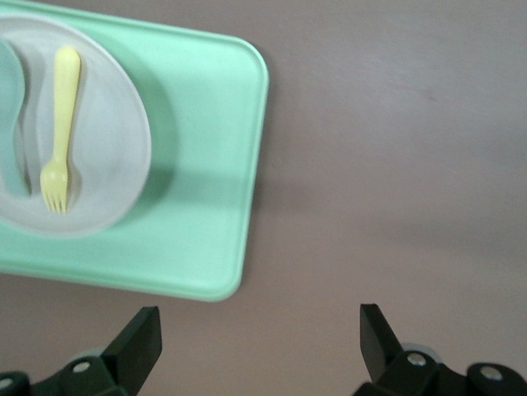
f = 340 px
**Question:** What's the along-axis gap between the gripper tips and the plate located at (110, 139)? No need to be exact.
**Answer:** The plate located at (110, 139) lies ahead of the gripper tips, along the gripper axis, by 17 cm.

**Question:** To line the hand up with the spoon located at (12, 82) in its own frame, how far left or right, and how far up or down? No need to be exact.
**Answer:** The alignment correction needed for the spoon located at (12, 82) in the gripper's frame is 23 cm left and 14 cm up.

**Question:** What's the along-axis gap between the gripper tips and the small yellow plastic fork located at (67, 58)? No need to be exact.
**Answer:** The small yellow plastic fork located at (67, 58) lies ahead of the gripper tips, along the gripper axis, by 15 cm.

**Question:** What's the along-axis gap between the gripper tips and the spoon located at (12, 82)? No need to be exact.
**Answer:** The spoon located at (12, 82) lies ahead of the gripper tips, along the gripper axis, by 15 cm.

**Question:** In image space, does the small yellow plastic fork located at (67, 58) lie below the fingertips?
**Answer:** No.

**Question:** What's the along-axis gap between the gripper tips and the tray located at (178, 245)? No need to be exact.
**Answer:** The tray located at (178, 245) lies ahead of the gripper tips, along the gripper axis, by 19 cm.

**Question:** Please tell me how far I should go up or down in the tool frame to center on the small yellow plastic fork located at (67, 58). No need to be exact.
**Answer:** The up/down move of the end effector in its own frame that lines it up with the small yellow plastic fork located at (67, 58) is 16 cm up.

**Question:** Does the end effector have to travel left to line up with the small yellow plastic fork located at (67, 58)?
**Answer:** Yes.

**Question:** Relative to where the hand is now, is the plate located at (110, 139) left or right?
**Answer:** To center on the plate located at (110, 139), the arm must translate left.

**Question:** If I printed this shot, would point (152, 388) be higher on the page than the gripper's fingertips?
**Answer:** No.

